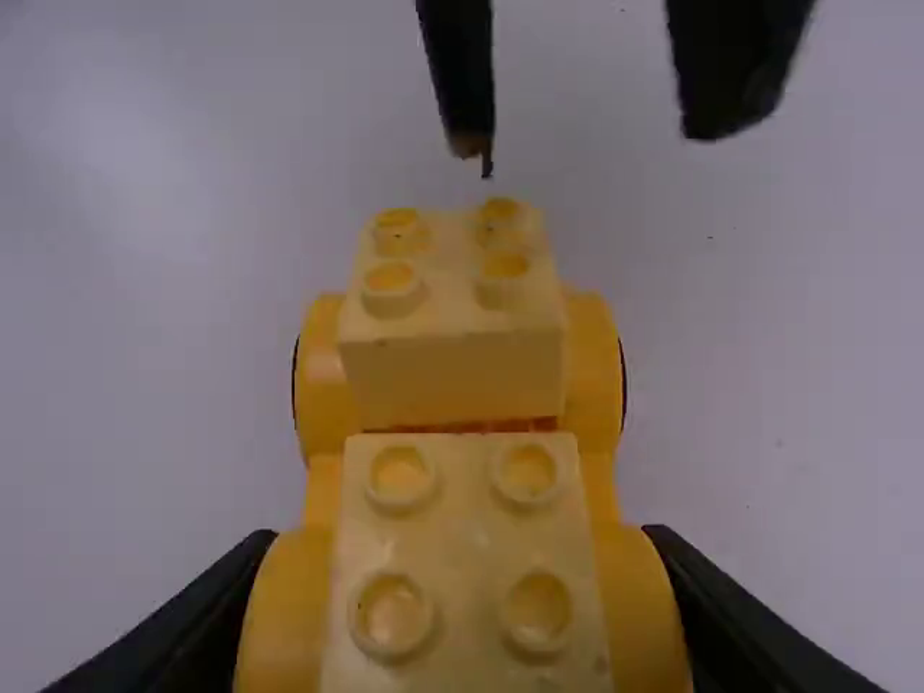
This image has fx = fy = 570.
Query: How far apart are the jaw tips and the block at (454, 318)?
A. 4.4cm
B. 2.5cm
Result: A
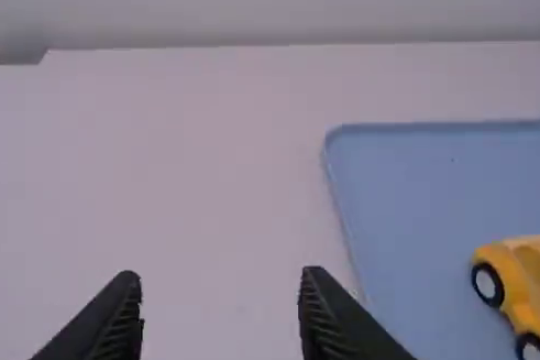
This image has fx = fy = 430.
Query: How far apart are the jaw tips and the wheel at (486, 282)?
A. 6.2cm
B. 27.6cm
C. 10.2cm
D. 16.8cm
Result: B
